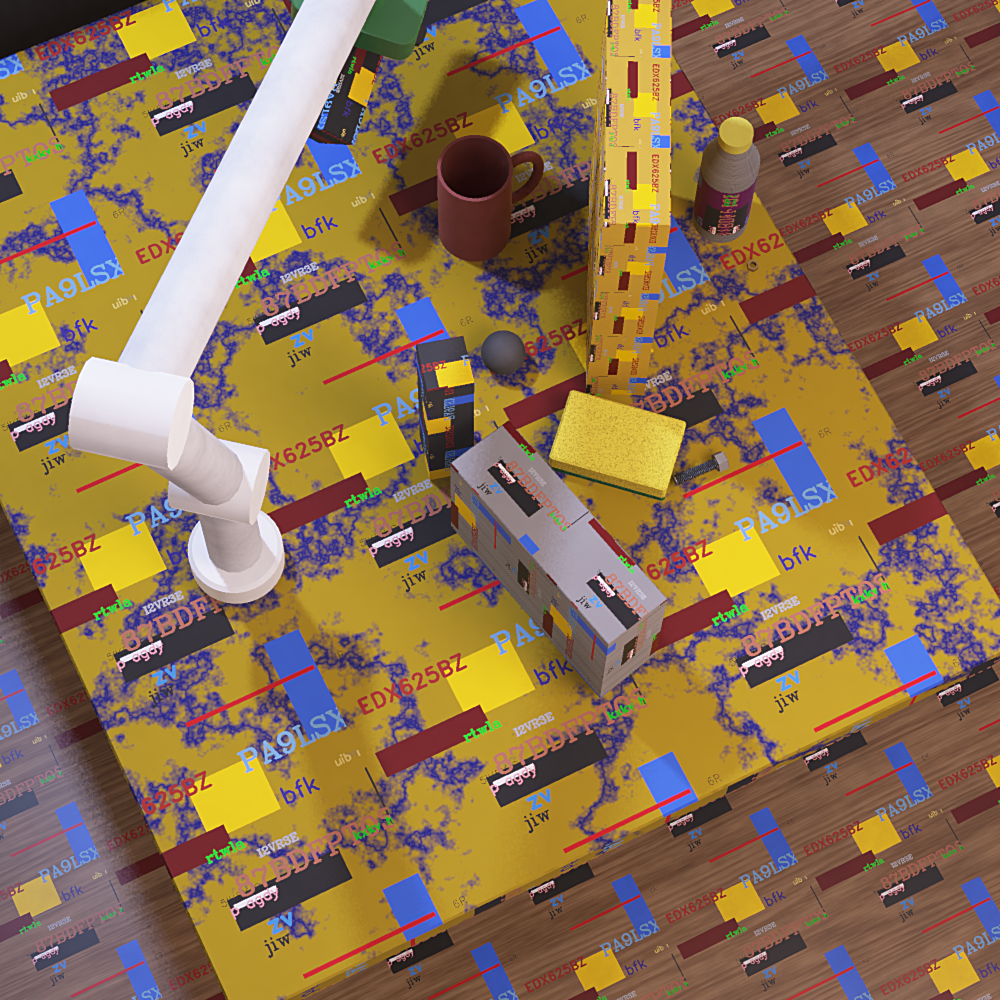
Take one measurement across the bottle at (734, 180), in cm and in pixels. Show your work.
Physical span ≈ 5.0 cm
Edge pixels: (699, 174), (755, 184)
Span in the image = √((755 − 699)² + (184 − 174)²) = 57 px
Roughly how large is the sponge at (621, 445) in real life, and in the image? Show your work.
Physical span ≈ 10.7 cm
Edge pixels: (558, 428), (675, 461)
Span in the image = √((675 − 558)² + (461 − 428)²) = 122 px
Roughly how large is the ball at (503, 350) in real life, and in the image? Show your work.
Physical span ≈ 3.9 cm
Edge pixels: (503, 330), (503, 374)
Span in the image = 374 − 330 = 44 px
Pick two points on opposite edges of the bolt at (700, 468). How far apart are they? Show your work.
Physical span ≈ 5.0 cm
Edge pixels: (673, 480), (726, 458)
Span in the image = √((726 − 673)² + (480 − 458)²) = 57 px
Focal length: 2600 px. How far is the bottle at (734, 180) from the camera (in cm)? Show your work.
Distance from the camera = focal length × physical span / span in the image = 2600 × 5.0 / 57 = 228.1 cm
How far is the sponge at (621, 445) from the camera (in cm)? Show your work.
Distance from the camera = focal length × physical span / span in the image = 2600 × 10.7 / 122 = 228.0 cm
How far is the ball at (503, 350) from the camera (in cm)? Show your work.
Distance from the camera = focal length × physical span / span in the image = 2600 × 3.9 / 44 = 230.5 cm
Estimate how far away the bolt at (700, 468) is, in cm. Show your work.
Distance from the camera = focal length × physical span / span in the image = 2600 × 5.0 / 57 = 228.1 cm
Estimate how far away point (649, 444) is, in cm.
229.0
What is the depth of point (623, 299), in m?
2.160
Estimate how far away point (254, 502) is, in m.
2.086
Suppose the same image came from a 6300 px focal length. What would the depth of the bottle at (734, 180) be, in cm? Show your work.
Distance from the camera = focal length × physical span / span in the image = 6300 × 5.0 / 57 = 552.6 cm
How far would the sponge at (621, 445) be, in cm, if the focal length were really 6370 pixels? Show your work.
Distance from the camera = focal length × physical span / span in the image = 6370 × 10.7 / 122 = 558.7 cm
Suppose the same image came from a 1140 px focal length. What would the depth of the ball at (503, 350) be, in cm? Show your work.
Distance from the camera = focal length × physical span / span in the image = 1140 × 3.9 / 44 = 101.0 cm
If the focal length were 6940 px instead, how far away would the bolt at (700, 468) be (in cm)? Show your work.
Distance from the camera = focal length × physical span / span in the image = 6940 × 5.0 / 57 = 608.8 cm
